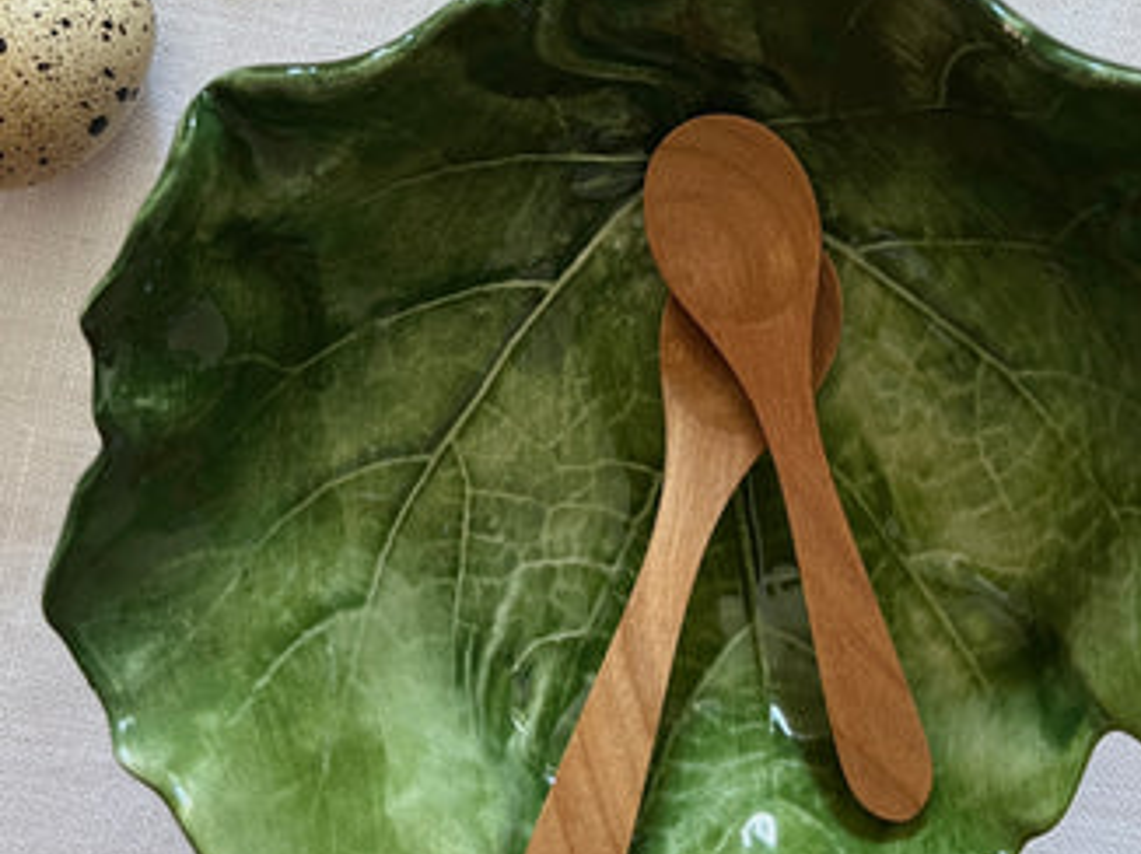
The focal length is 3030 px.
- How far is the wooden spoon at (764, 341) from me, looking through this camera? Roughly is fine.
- ~15 inches.
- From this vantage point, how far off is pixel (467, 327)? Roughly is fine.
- ~16 inches.
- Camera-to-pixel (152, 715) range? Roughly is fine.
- ~14 inches.
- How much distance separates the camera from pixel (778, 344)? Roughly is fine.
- ~15 inches.
